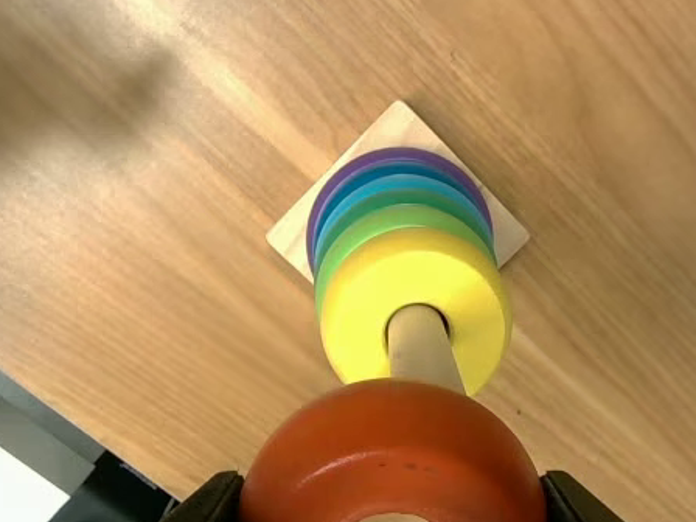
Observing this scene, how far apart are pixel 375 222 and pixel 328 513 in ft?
0.323

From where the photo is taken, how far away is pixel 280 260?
0.944ft

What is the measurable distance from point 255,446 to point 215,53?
19.0 centimetres

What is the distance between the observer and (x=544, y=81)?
0.266 metres

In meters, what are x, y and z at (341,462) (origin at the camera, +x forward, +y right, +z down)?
(0.079, -0.001, 0.027)

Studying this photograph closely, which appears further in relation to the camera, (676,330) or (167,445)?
(167,445)

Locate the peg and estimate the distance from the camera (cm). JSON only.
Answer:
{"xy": [421, 348], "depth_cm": 12.7}

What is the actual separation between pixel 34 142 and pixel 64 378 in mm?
114

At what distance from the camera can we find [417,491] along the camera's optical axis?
78 mm

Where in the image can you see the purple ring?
(403,154)

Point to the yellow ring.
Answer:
(370, 299)

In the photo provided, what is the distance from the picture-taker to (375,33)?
0.264m

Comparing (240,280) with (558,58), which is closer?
(558,58)

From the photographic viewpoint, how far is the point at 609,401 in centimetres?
30.0

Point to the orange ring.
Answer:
(392, 432)

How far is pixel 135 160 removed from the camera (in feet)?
0.917

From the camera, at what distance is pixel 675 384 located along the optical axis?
297 mm

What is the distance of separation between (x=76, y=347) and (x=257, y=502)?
0.815 ft

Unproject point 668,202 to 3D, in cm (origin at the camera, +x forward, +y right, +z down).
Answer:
(27.6, 15.2, -2.8)

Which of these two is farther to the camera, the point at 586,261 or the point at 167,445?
the point at 167,445

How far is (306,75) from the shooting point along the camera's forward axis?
0.269 meters
